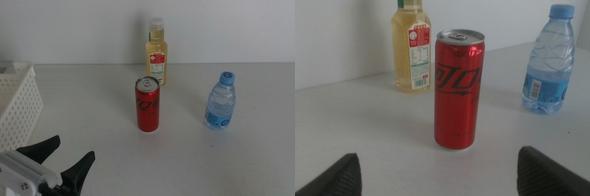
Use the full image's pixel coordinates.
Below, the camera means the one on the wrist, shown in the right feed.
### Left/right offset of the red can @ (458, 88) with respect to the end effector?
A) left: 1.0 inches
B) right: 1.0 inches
B)

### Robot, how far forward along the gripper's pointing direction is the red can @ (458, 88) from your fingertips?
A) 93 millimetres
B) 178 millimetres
B)

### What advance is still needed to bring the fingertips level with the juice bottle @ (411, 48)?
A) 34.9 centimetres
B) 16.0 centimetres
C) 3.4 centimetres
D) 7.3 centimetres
A)

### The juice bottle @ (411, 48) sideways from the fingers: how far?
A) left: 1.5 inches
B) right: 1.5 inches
A)

